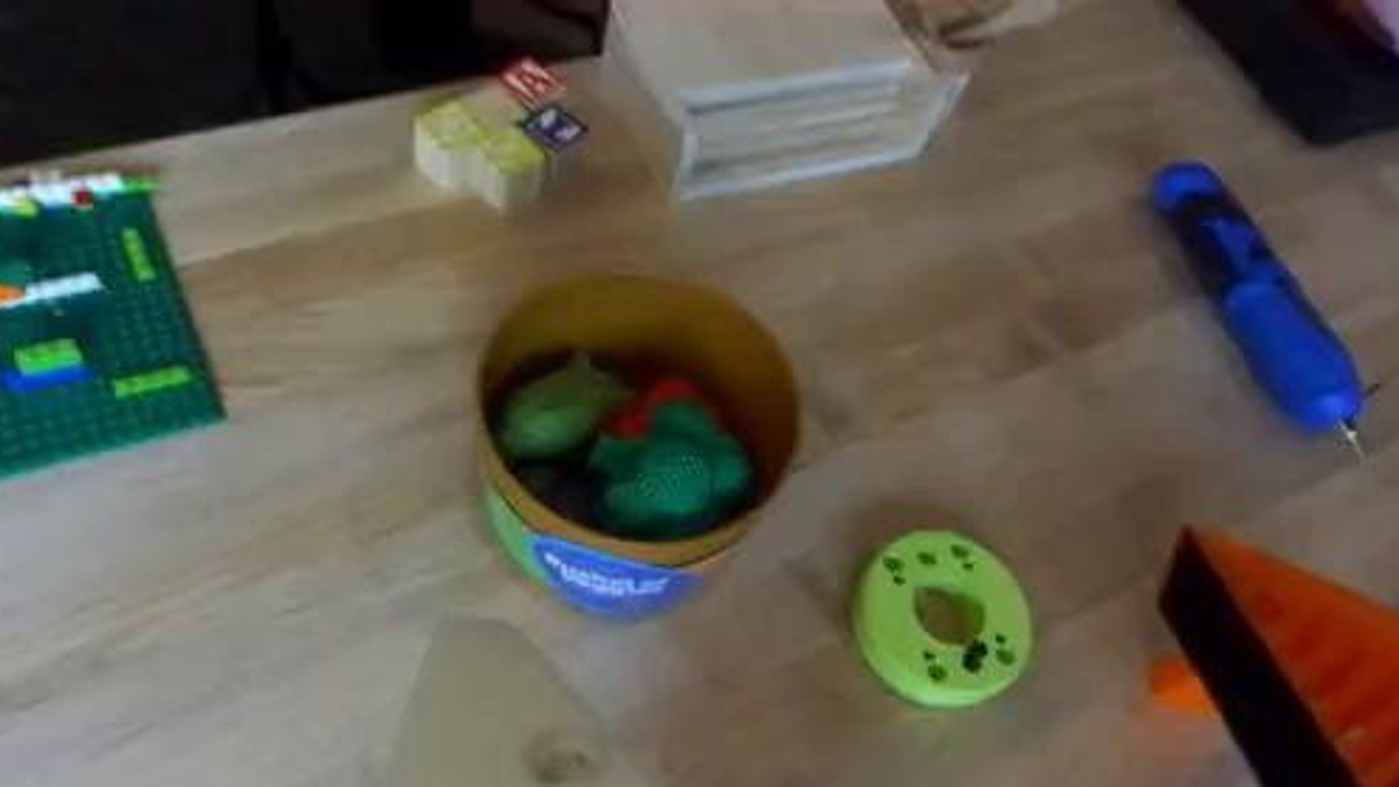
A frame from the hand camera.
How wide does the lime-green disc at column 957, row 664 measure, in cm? 8.8
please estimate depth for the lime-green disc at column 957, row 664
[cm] 48.6
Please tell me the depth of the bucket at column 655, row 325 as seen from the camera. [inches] 18.8
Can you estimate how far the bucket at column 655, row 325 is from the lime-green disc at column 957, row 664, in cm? 21.3
